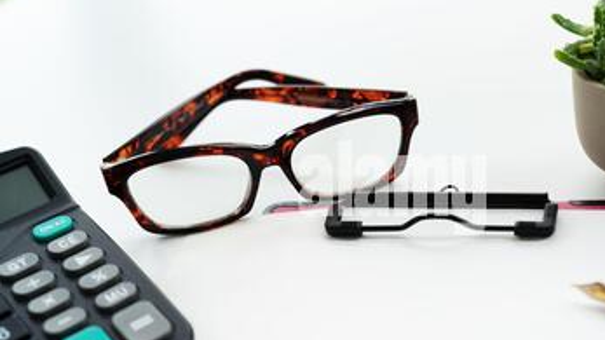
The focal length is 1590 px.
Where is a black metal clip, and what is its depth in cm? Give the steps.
Pixel: (443, 206)
Endpoints: (328, 211), (557, 211)
Size in the image = 557 − 328 = 229 px
True size ≈ 9.3 cm
Distance from the camera = focal length × true size / size in the image = 1590 × 9.3 / 229 = 64.6 cm
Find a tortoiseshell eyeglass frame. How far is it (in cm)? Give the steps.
Pixel: (251, 154)
Endpoints: (101, 171), (415, 102)
Size in the image = √((415 − 101)² + (171 − 102)²) = 321 px
True size ≈ 14.3 cm
Distance from the camera = focal length × true size / size in the image = 1590 × 14.3 / 321 = 70.8 cm
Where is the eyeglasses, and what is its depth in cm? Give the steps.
Pixel: (237, 168)
Endpoints: (108, 185), (415, 119)
Size in the image = √((415 − 108)² + (185 − 119)²) = 314 px
True size ≈ 13.4 cm
Distance from the camera = focal length × true size / size in the image = 1590 × 13.4 / 314 = 67.9 cm
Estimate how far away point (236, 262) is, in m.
0.637
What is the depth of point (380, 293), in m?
0.609
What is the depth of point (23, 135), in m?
0.765
